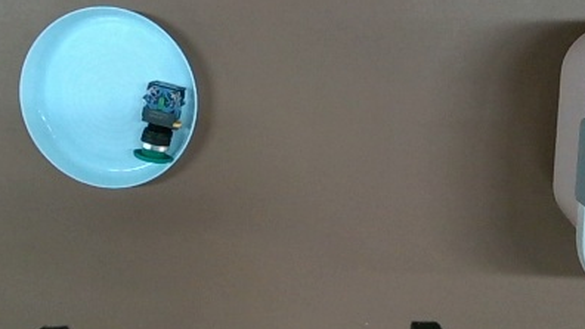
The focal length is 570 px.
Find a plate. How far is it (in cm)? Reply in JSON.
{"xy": [77, 90], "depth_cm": 59.5}
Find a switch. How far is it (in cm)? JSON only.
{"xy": [160, 120], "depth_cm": 55.9}
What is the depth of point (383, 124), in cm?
57.0
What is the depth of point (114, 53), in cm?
58.4
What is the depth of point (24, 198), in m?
0.624
